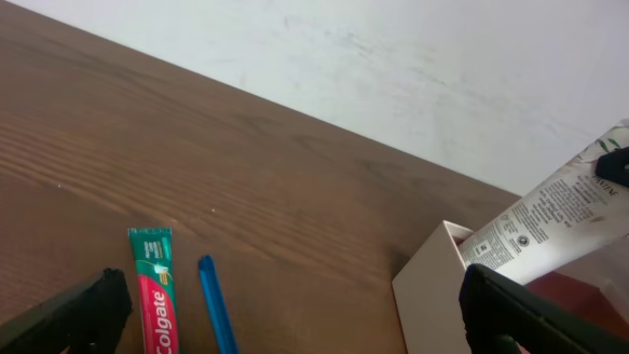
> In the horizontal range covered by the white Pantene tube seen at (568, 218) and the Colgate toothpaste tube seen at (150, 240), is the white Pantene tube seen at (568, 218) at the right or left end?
right
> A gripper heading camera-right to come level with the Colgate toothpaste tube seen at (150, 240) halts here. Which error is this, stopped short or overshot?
overshot
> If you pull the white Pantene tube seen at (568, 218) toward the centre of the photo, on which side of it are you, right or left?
left
